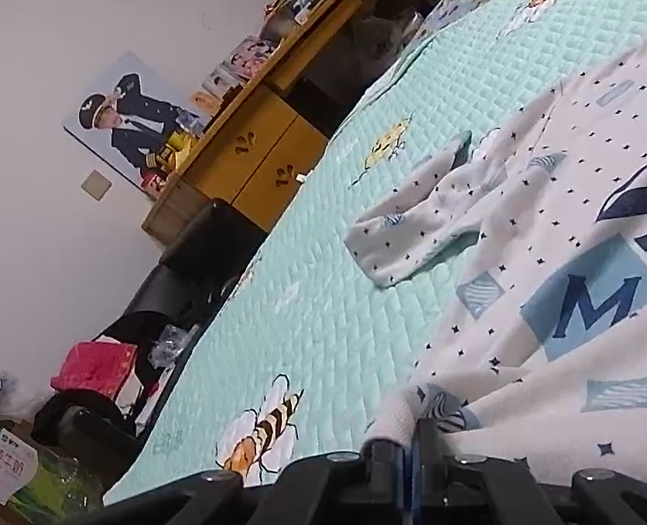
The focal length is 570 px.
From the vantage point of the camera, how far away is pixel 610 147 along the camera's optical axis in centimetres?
32.7

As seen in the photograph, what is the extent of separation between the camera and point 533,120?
0.432 metres

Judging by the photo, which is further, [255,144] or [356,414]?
[255,144]

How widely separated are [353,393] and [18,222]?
1.829 m

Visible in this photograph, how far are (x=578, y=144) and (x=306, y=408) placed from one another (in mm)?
286

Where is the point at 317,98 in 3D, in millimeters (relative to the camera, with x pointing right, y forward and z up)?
(-30, 2011, 583)

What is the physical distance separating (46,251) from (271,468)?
5.691 feet

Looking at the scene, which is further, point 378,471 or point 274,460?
point 274,460

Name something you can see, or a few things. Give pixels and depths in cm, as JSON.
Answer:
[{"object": "wooden desk", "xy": [251, 152], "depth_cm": 171.0}, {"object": "mint quilted bed", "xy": [329, 293], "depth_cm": 58.3}]

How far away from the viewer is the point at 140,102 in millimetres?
2117

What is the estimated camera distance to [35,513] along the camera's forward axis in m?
1.423

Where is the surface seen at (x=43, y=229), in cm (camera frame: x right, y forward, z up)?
(-99.5, 187.9, 12.6)

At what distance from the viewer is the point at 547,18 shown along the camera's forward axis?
0.600 metres

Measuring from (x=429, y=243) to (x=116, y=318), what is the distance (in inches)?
66.56

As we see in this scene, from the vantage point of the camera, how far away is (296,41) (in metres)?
1.883

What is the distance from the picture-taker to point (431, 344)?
0.338 metres

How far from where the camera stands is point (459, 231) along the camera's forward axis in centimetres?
40.4
